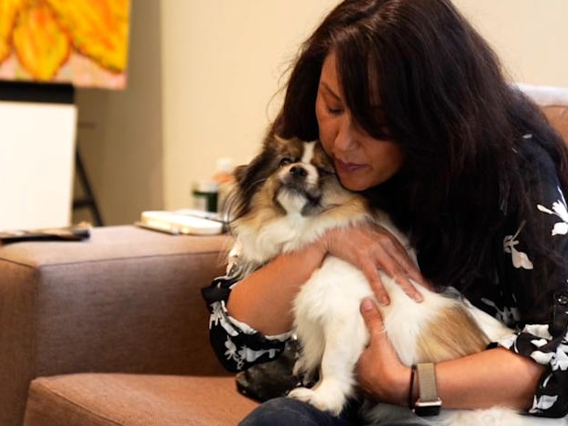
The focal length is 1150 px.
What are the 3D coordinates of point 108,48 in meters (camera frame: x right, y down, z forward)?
(-0.50, -0.47, 3.30)

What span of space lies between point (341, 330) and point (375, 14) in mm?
451

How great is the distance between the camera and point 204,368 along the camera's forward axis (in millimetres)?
2357

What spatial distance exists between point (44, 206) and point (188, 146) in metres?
0.51

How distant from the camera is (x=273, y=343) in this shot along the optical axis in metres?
1.83

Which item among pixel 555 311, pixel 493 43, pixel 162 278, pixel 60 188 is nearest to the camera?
pixel 555 311

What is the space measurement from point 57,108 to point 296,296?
1.69m

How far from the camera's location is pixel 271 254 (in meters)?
1.84

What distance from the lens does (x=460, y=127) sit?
1.61 metres

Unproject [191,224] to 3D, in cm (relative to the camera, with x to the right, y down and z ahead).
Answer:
(-20, 3, 248)

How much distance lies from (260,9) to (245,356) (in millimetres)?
1654

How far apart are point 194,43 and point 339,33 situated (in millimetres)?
1877

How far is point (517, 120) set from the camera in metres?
1.72

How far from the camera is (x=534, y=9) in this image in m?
2.60

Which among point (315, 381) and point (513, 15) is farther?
point (513, 15)

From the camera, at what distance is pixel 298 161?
1.72 metres

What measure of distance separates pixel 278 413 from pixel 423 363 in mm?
215

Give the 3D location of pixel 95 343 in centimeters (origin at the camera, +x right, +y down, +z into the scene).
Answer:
(-36, 25, 219)

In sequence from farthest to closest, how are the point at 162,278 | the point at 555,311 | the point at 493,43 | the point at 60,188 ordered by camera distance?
1. the point at 60,188
2. the point at 493,43
3. the point at 162,278
4. the point at 555,311

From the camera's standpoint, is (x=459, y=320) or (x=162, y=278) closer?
(x=459, y=320)

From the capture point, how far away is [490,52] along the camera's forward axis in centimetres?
168

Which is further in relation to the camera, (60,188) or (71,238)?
(60,188)

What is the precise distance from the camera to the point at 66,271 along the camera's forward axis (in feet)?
7.04
